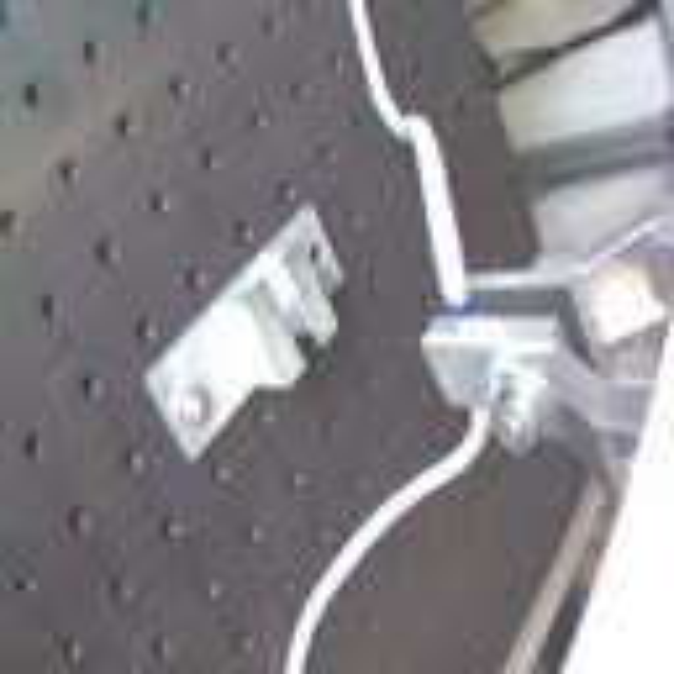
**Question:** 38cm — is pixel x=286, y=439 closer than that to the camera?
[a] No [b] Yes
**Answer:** b

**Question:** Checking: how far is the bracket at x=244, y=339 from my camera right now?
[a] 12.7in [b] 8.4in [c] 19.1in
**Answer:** b

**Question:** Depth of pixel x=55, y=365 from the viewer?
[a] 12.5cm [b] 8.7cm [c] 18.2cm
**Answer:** c

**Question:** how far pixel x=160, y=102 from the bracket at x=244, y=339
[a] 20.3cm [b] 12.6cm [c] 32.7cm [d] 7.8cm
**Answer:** d

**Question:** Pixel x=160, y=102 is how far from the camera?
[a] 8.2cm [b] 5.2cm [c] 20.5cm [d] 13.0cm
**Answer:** c

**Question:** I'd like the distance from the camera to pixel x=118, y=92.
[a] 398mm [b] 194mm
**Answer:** b

